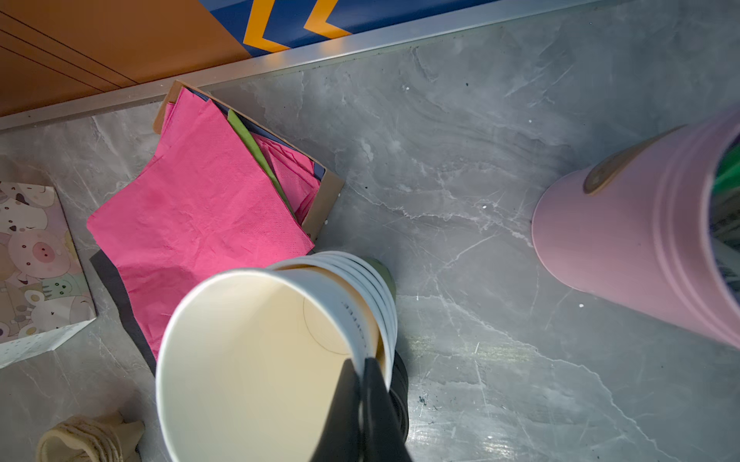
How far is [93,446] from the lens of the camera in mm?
288

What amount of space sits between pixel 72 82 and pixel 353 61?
1.431ft

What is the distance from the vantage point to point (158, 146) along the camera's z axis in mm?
303

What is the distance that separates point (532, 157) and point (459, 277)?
0.13 m

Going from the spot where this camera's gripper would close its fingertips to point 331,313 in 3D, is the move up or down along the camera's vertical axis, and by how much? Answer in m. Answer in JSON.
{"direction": "up", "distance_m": 0.022}

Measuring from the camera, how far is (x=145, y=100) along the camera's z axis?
370 mm

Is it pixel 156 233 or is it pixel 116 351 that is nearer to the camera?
pixel 156 233

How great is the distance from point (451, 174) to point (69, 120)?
570 millimetres

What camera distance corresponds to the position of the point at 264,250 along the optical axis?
25.2cm

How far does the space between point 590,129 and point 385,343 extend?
0.27 m

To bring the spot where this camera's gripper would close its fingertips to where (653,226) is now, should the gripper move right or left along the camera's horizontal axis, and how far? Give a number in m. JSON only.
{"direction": "right", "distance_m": 0.129}

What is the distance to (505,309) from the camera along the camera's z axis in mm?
250

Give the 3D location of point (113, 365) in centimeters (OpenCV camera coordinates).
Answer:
(-35.2, 18.8, 36.8)

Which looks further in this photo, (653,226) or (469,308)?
(469,308)

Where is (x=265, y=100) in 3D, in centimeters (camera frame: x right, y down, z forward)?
(-11.7, -14.1, 31.8)

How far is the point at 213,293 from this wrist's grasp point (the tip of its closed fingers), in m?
0.07

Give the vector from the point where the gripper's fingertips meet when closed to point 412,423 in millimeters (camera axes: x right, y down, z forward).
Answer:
(54, 143, 174)

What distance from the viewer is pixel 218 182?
276 millimetres

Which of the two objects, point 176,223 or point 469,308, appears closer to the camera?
point 469,308

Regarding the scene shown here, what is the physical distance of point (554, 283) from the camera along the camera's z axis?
0.24 metres

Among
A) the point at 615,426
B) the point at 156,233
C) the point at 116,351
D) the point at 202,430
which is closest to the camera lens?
the point at 202,430

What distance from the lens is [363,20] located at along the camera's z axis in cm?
29.8

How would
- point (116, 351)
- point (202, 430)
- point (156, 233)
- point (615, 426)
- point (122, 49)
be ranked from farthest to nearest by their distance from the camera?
point (116, 351), point (122, 49), point (156, 233), point (615, 426), point (202, 430)

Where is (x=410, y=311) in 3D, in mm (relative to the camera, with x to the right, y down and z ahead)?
(51, 85, 271)

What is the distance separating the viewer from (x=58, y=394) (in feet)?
1.29

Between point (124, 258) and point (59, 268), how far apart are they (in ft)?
0.57

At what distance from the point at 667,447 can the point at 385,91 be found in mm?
393
